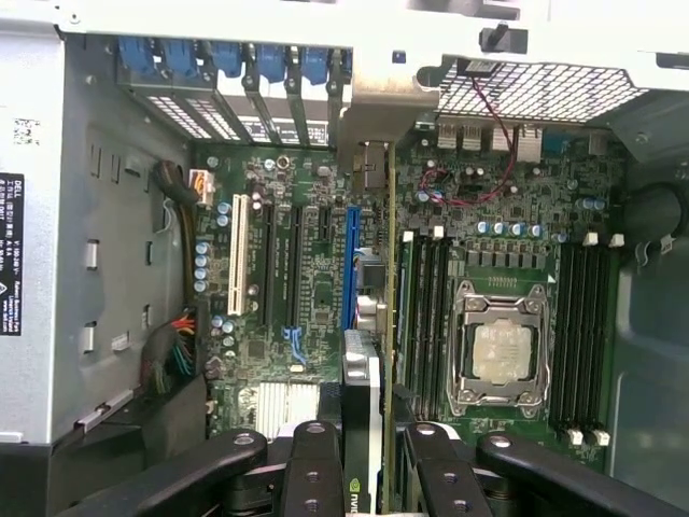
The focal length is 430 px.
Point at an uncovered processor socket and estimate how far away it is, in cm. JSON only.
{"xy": [501, 349], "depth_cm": 31.5}
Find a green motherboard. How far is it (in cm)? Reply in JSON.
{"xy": [517, 215], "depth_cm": 31.9}
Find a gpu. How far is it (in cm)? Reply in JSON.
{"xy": [365, 400], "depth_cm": 12.5}
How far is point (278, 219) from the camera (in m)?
0.313
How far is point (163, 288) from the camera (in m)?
0.277
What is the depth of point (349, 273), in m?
0.313
